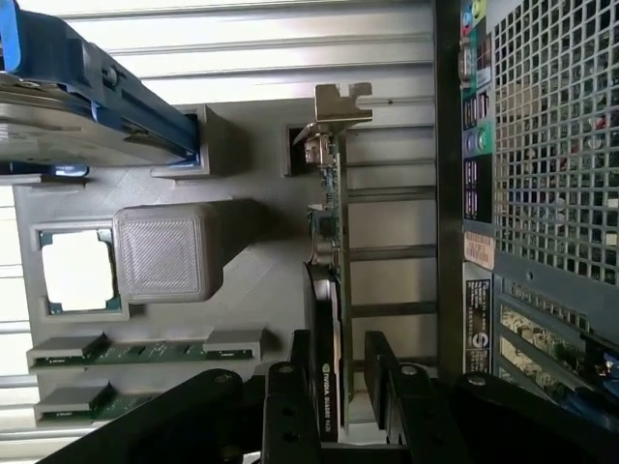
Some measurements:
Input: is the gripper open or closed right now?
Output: it's partly open, with the graphics card between its fingers.
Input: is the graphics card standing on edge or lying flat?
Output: it's standing on edge.
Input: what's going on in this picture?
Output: a black gripper is over a grey tray of computer parts, with a graphics card upright between its fingers and a computer case with a mesh panel off to the right.
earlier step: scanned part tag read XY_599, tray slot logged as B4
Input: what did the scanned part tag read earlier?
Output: XY_599
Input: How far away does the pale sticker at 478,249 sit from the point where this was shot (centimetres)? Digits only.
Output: 21.7
